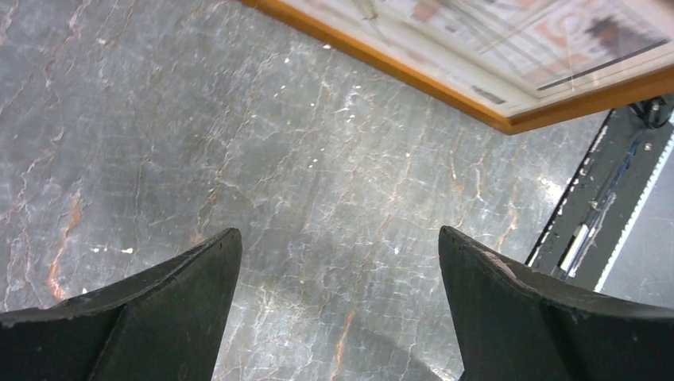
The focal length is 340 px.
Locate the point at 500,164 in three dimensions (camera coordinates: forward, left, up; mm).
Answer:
(416, -192, 33)

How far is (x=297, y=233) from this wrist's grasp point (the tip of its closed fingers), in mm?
197

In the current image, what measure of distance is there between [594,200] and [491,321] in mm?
477

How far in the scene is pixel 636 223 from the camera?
487 millimetres

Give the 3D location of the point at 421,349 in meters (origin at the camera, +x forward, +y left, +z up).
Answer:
(0.387, -0.090, -0.179)

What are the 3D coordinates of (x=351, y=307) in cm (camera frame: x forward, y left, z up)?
(36.0, -1.0, -12.2)

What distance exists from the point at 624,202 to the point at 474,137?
0.872ft

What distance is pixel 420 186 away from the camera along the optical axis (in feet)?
1.25

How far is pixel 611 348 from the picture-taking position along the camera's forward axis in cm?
5.4

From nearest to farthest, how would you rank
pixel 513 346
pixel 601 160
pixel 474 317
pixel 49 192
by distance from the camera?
1. pixel 513 346
2. pixel 474 317
3. pixel 49 192
4. pixel 601 160

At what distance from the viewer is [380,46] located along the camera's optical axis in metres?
0.33

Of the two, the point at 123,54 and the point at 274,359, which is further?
the point at 274,359

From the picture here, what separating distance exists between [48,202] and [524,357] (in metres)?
0.34

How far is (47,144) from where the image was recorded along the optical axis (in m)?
0.28

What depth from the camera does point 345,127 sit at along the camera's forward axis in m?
0.35

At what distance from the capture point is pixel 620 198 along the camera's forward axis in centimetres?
47.7

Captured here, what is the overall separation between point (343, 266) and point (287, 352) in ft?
0.33

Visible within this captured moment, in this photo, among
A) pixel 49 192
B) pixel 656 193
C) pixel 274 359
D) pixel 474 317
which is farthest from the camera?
pixel 656 193

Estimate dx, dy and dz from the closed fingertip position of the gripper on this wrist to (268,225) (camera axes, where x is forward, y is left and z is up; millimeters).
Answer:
(182, 69, -14)

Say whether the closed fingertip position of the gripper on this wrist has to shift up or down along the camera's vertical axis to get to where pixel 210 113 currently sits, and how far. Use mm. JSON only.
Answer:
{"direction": "up", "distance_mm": 90}

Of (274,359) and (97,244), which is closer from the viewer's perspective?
(97,244)

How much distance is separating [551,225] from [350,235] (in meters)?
0.28

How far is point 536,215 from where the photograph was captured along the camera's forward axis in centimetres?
43.5

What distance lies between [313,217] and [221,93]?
146 mm

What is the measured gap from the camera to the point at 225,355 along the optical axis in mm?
321

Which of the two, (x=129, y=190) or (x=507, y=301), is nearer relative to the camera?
(x=507, y=301)

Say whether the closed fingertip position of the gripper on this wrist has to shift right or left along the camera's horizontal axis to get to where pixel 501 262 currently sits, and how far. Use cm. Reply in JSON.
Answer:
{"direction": "right", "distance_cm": 4.9}
